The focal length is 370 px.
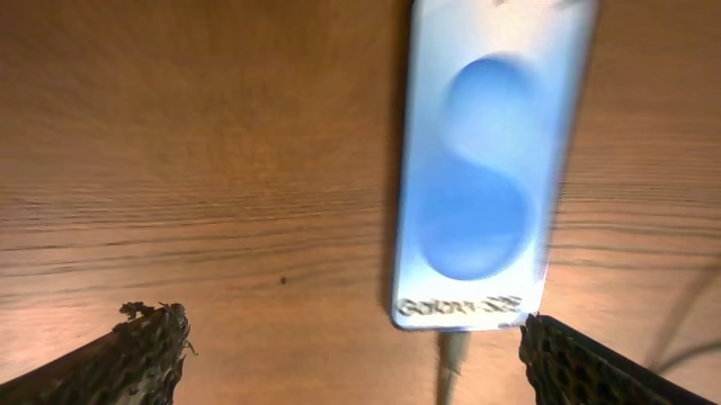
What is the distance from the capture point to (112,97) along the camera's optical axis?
0.424 ft

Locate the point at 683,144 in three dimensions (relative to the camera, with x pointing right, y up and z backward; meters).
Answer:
(0.152, 0.028, -0.171)

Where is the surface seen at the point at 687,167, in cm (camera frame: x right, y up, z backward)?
(15.8, 1.8, -17.6)

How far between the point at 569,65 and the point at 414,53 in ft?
0.208

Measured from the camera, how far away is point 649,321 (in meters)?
0.204

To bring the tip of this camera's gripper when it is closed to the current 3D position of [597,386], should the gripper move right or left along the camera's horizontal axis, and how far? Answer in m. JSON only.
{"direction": "right", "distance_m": 0.047}

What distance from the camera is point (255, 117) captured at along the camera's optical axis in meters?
0.139

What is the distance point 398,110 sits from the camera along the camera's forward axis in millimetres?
146

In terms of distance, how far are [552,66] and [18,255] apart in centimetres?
22.1

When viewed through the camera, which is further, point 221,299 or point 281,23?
point 221,299

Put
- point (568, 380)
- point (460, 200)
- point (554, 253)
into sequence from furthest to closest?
1. point (554, 253)
2. point (460, 200)
3. point (568, 380)

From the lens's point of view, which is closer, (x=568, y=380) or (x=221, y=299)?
(x=568, y=380)

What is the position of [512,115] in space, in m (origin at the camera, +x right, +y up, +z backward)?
(0.060, 0.035, -0.146)

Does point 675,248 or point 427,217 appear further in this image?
point 675,248

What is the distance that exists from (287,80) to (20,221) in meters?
0.115

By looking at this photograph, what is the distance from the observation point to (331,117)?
143mm

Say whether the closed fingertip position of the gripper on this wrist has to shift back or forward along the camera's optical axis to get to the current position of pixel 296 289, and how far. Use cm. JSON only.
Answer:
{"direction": "forward", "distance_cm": 6.9}

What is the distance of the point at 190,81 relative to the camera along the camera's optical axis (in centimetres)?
13.2

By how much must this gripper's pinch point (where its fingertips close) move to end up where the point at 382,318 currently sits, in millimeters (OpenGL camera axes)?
(11, -22, -81)

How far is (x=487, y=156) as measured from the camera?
0.150 metres

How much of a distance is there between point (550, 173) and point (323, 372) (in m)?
0.143

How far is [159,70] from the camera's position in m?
0.129

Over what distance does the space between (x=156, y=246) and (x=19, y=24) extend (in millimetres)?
87

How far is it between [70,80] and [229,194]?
65 millimetres

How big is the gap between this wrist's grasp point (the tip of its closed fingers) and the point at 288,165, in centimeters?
7.6

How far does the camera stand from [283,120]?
0.462 feet

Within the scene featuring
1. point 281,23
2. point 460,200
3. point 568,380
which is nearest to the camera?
point 568,380
